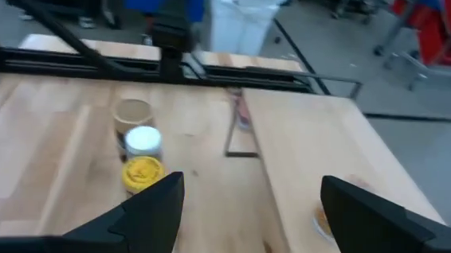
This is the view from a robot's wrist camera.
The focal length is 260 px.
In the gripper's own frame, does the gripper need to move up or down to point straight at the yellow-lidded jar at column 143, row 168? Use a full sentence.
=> For pointing at the yellow-lidded jar at column 143, row 168, the required vertical shift in the gripper's frame is down.
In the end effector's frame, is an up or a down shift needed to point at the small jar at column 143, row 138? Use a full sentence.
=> To aim directly at the small jar at column 143, row 138, the end effector must shift, in its own frame, down.
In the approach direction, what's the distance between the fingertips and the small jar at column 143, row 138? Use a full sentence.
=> The forward offset of the small jar at column 143, row 138 from the gripper's fingertips along the tool axis is 23 cm.
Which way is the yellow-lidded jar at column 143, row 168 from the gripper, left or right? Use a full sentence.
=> To grasp the yellow-lidded jar at column 143, row 168, the jaws have to slide left.
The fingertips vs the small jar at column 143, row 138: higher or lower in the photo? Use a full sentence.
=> The fingertips are lower in the photo.
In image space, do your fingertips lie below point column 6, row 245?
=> No.
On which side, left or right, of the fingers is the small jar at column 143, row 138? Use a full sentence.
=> To grasp the small jar at column 143, row 138, the jaws have to slide left.
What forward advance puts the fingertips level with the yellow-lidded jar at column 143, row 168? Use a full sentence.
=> The remaining forward travel before the fingers are even with the yellow-lidded jar at column 143, row 168 is 18 cm.
